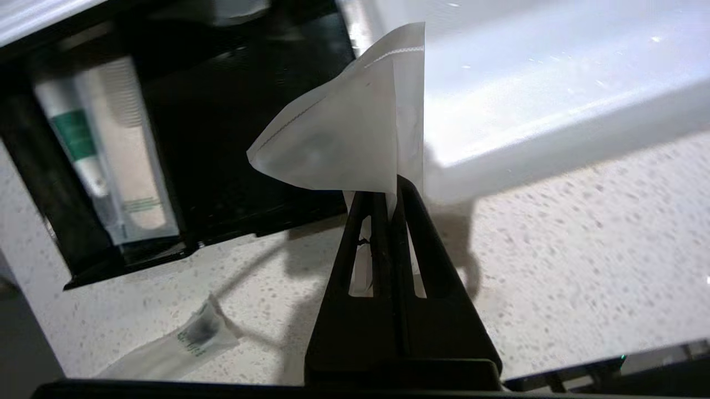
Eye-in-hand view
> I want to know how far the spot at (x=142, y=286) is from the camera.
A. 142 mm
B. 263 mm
B
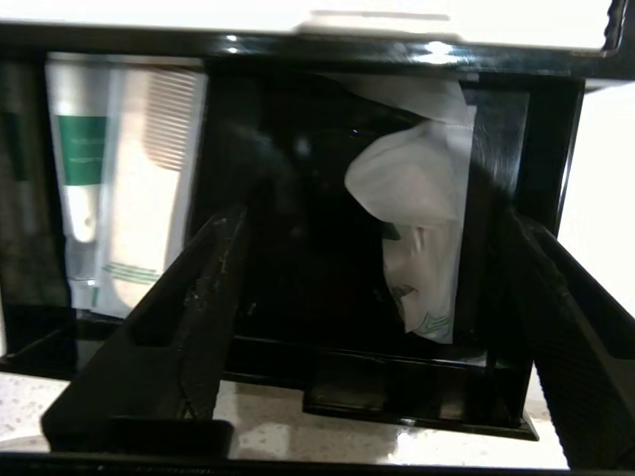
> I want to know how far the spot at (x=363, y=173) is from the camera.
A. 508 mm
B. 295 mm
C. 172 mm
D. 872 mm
C
